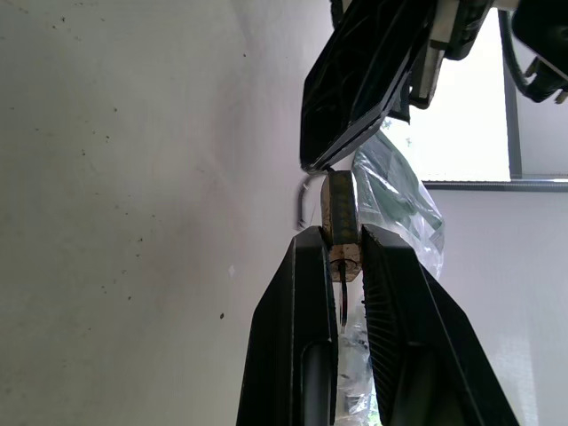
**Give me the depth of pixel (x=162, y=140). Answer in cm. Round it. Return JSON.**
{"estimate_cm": 15}

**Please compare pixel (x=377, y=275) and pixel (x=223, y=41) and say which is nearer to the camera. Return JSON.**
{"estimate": "pixel (x=377, y=275)"}

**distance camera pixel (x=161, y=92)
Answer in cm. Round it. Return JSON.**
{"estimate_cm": 15}

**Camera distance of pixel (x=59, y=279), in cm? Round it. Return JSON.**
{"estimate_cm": 10}

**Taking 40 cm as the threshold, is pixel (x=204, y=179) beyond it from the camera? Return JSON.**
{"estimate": false}

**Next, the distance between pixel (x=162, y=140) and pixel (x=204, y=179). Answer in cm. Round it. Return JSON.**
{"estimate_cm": 4}

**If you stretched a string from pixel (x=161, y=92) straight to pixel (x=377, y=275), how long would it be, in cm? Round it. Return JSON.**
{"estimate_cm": 12}

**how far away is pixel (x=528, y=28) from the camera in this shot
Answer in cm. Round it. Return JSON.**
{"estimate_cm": 11}

